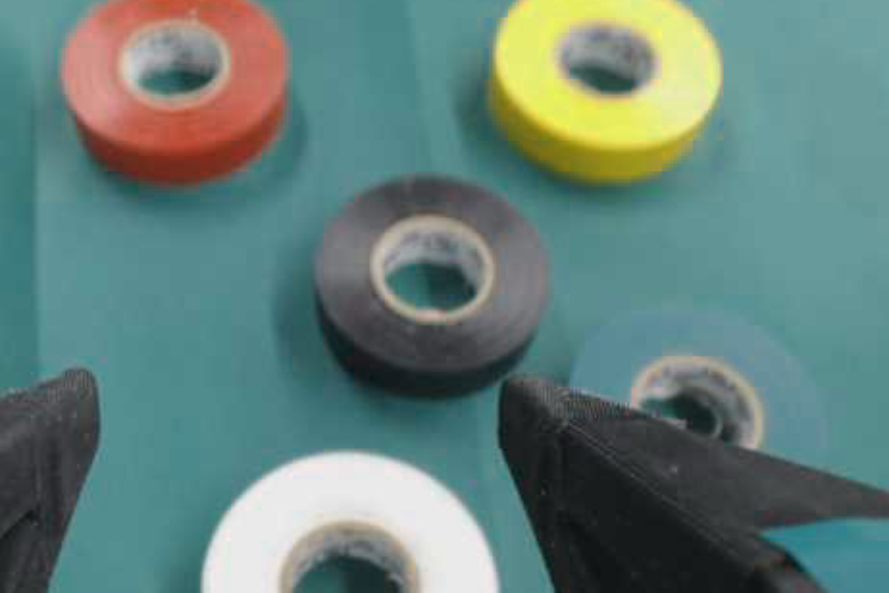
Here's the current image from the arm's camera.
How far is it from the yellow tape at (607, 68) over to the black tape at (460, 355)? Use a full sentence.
The estimated distance from the black tape at (460, 355) to the yellow tape at (607, 68) is 5.6 inches.
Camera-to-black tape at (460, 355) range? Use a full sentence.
The black tape at (460, 355) appears at a camera distance of 13.8 inches.
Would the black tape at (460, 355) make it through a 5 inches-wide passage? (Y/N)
Y
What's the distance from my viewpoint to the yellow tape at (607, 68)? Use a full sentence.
The camera sees the yellow tape at (607, 68) at a depth of 16.9 inches.
